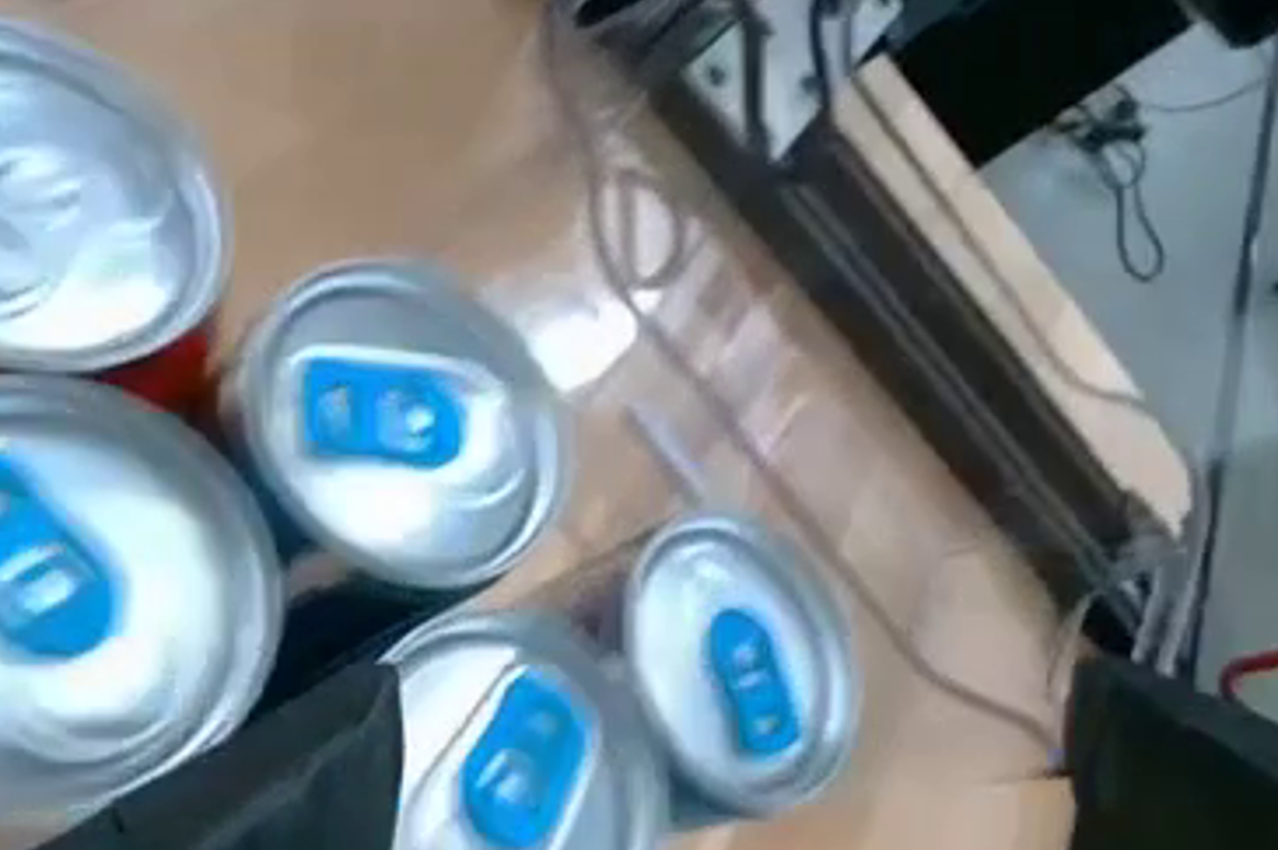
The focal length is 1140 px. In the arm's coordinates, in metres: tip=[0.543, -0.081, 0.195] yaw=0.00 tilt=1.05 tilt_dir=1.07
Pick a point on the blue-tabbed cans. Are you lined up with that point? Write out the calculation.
Blue-tabbed cans: pixel (523, 767)
Where the gripper would land if it went straight down: (423, 843)
Offset right in the image ~ 0.013 m
Offset up in the image ~ 0.013 m
Image right, in the arm's axes = (cos(yaw), sin(yaw)) = (cos(0.00), sin(0.00)) = (1.000, 0.000)
Image up, in the arm's axes = (-sin(yaw), cos(yaw)) = (0.000, 1.000)
Move = offset right * image right + offset up * image up = 0.013 * (1.000, 0.000) + 0.013 * (0.000, 1.000) = (0.013, 0.013) m
Target = tip + move = (0.543, -0.081) + (0.013, 0.013) = (0.556, -0.068) m
Length of the move = sqrt(0.013**2 + 0.013**2) = 0.018 m
Lined up (within 0.02 m)? 0.018 < 0.02, so yes
